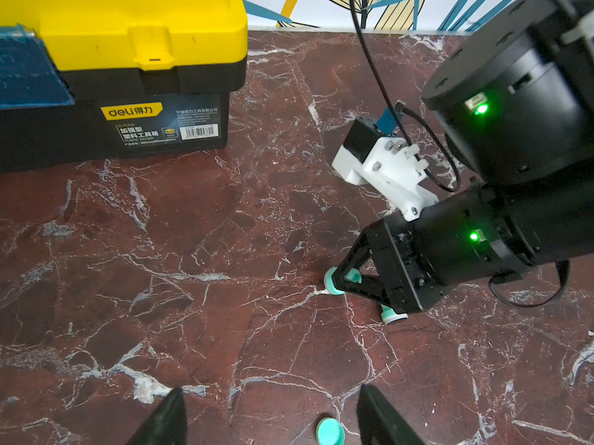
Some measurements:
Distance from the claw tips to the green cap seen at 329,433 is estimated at 22.0 cm.
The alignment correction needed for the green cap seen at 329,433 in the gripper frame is 5.5 cm to the right and 18.9 cm down.
